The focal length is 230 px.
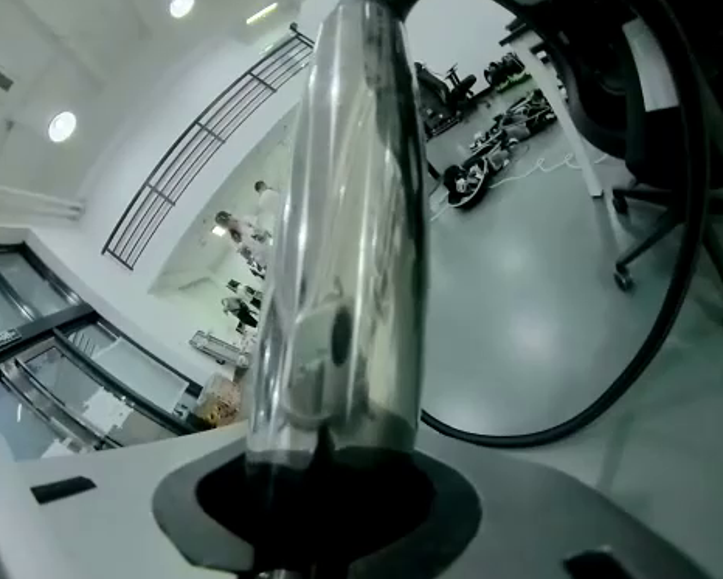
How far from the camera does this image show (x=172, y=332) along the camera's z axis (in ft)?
10.20

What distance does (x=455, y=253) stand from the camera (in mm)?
1470

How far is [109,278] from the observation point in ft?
8.64

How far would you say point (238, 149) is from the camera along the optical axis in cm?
371.0

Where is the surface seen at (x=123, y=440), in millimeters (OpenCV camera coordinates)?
(-2265, 1474, 1297)

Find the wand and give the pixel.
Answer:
[351, 228]

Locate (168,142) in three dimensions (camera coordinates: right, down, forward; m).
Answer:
(-3.594, -2.993, 3.223)

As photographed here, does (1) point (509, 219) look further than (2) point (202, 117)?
No

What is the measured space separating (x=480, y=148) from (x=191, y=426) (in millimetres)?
4367

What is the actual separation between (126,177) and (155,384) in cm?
405.4

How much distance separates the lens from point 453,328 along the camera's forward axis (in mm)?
1112

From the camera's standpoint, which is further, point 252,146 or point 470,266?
point 252,146

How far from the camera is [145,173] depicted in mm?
3138

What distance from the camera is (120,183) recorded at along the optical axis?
2.95 meters

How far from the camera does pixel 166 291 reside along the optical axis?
13.541 ft

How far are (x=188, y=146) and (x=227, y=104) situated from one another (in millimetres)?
1169

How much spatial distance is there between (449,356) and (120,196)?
5.83 meters

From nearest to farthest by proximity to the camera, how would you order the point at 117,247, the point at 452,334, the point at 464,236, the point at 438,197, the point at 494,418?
1. the point at 494,418
2. the point at 452,334
3. the point at 464,236
4. the point at 438,197
5. the point at 117,247
